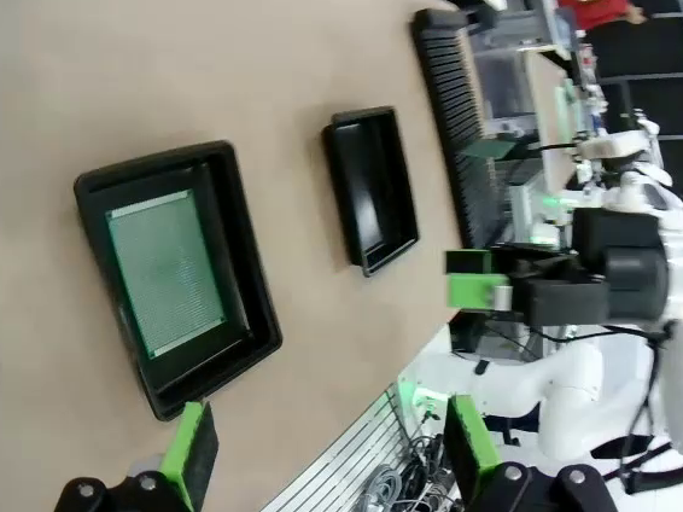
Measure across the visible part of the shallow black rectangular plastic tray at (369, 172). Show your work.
Actual span ≈ 18.9 cm
Edges: (355, 111), (388, 262)
Span in the image = √((388 - 355)² + (262 - 111)²) = 155 px
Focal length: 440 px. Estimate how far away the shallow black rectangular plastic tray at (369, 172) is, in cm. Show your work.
Depth = focal length × actual span / span in the image = 440 × 18.9 / 155 = 53.7 cm
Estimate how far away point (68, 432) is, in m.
0.263
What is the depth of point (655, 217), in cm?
25.8
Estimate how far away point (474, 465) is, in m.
0.106
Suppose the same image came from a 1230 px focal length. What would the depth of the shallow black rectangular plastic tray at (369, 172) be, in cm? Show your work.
Depth = focal length × actual span / span in the image = 1230 × 18.9 / 155 = 150.0 cm
